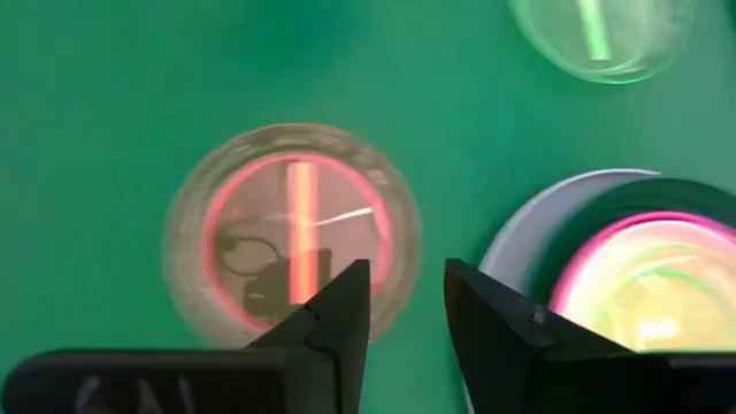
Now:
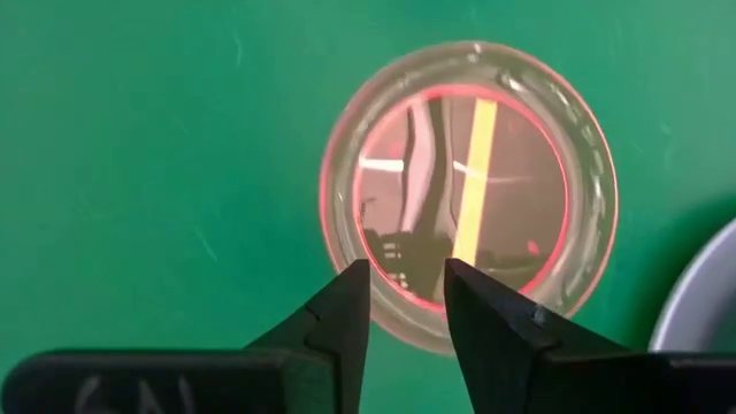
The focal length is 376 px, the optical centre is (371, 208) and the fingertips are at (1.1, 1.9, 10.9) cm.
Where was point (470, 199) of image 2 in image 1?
[304, 243]
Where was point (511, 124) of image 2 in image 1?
[332, 180]
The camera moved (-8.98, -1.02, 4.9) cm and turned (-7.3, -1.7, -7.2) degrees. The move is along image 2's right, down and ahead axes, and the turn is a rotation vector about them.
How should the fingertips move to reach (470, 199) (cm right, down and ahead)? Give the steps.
Same point in image 1: (304, 243)
Lens distortion: small
Corrected for the turn = (304, 243) rotated by (7.3, 1.7, 7.2) degrees = (315, 187)
Parallax in x = 315 - 470 = -155 px
Pixels from centre = 315 - 371 = -56 px
Depth = (focal length * move right - pixels from centre * move ahead) / parallax = (376 * (-8.98) - (-56) * 4.9) / (-155) = (-3376.48 - (-274.4)) / (-155) = -3102.08 / (-155) = 20.0 cm
Right of the camera = (x - centre x) * depth / focal length = (470 - 371) * 20.0 / 376 = 5.3 cm
Down from the camera = (y - centre y) * depth / focal length = (199 - 208) * 20.0 / 376 = -0.5 cm
From the fingertips = (right, down, depth) - fingertips = (5.3, -0.5, 20.0) - (1.1, 1.9, 10.9) = (4.2, -2.4, 9.1) cm
Between the fingers? no
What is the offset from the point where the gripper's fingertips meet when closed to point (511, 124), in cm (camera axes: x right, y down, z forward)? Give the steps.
Same point in image 1: (332, 180)
Lens distortion: small
Corrected for the turn = (332, 180) rotated by (7.3, 1.7, 7.2) degrees = (350, 127)
Parallax in x = 350 - 511 = -161 px
Pixels from centre = 350 - 371 = -21 px
Depth = (focal length * move right - pixels from centre * move ahead) / parallax = (376 * (-8.98) - (-21) * 4.9) / (-161) = (-3376.48 - (-102.9)) / (-161) = -3273.58 / (-161) = 20.3 cm
Right of the camera = (x - centre x) * depth / focal length = (511 - 371) * 20.3 / 376 = 7.6 cm
Down from the camera = (y - centre y) * depth / focal length = (124 - 208) * 20.3 / 376 = -4.5 cm
From the fingertips = (right, down, depth) - fingertips = (7.6, -4.5, 20.3) - (1.1, 1.9, 10.9) = (6.5, -6.4, 9.4) cm
Between the fingers? no
